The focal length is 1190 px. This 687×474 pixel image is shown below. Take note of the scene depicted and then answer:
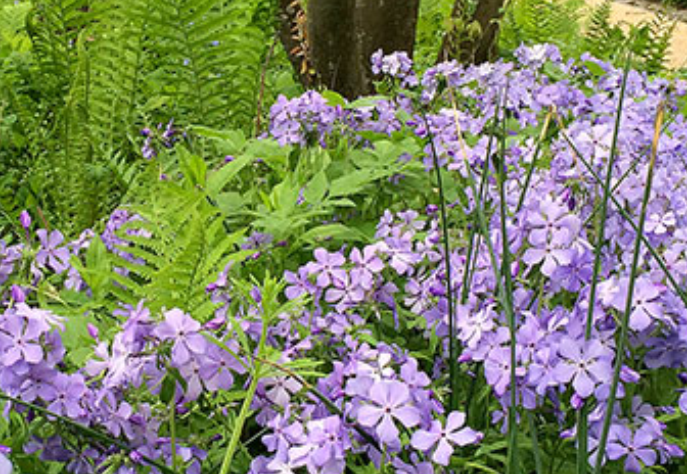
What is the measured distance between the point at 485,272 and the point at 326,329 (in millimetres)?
215

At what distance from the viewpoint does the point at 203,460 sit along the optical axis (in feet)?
3.65

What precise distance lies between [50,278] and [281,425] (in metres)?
0.58

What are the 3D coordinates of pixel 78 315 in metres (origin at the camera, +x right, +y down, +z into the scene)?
(-0.28, 0.08, 1.24)

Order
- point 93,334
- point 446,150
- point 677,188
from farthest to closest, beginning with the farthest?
1. point 446,150
2. point 677,188
3. point 93,334

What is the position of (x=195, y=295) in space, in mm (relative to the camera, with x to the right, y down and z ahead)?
(-152, 60, 1220)

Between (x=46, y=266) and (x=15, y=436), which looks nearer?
(x=15, y=436)

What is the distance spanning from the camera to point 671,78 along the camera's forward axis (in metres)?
2.55

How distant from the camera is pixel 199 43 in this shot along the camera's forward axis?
247 centimetres

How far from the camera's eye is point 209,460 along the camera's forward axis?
1.10 metres

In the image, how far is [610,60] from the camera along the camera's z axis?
3.45m

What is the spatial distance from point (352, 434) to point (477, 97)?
1.35 metres

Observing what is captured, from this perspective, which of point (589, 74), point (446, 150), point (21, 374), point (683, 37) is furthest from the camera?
point (683, 37)

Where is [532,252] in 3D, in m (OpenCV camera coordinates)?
(0.18, 0.01, 1.17)

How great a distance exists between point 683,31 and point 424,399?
337 inches

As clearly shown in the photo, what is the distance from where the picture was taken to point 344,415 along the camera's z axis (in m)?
1.05

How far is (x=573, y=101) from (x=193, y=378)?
1.33 metres

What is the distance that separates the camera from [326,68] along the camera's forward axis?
10.3 feet

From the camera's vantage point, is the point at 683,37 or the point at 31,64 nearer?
the point at 31,64

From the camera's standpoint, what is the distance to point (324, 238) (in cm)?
150

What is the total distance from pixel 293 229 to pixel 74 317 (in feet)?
1.16

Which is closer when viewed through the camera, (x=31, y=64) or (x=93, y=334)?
(x=93, y=334)

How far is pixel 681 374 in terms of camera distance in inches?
48.8
